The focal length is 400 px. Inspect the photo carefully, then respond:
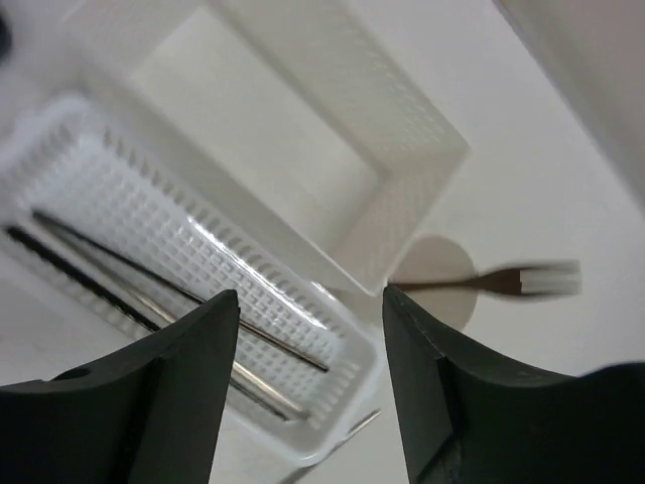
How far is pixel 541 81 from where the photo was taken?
40.7cm

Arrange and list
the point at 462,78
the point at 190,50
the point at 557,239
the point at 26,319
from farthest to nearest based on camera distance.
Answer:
the point at 557,239 → the point at 462,78 → the point at 190,50 → the point at 26,319

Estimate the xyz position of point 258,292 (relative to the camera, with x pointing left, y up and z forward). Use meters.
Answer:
(0.050, -0.036, 0.300)

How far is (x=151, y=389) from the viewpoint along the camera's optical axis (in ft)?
0.24

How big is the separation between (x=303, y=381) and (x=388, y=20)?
31.6 cm

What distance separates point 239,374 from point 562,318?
1.070 ft

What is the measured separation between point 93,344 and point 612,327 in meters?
0.49

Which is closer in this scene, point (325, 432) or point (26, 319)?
point (26, 319)

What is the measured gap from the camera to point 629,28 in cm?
38.0

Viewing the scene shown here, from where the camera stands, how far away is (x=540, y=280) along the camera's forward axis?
0.804 feet

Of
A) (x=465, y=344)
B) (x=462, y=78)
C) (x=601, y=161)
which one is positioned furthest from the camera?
(x=601, y=161)

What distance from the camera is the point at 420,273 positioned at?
0.30m

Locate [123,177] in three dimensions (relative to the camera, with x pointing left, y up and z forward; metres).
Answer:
(0.139, 0.046, 0.273)

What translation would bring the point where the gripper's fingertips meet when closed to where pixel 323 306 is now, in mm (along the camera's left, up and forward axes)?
(-4, -29, 165)

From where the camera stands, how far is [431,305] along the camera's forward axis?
292mm

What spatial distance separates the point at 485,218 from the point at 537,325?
12.1cm

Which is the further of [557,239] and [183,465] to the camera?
[557,239]

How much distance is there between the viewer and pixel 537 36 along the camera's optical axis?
16.47 inches

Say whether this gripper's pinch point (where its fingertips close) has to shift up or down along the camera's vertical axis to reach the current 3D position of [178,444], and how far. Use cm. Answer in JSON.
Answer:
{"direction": "down", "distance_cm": 2.4}

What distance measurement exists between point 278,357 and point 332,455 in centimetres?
9.3

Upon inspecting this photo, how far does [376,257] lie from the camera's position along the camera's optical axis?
0.24m

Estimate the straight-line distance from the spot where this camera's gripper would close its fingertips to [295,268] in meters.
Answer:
0.13

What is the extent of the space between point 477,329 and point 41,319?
0.34 m

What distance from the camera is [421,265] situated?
0.30 m

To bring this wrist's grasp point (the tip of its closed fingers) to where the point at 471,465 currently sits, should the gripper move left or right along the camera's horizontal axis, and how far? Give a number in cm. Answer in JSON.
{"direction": "right", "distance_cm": 2.9}

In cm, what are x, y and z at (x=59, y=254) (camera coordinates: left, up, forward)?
(17.2, -0.6, 25.7)

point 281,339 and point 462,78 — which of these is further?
point 462,78
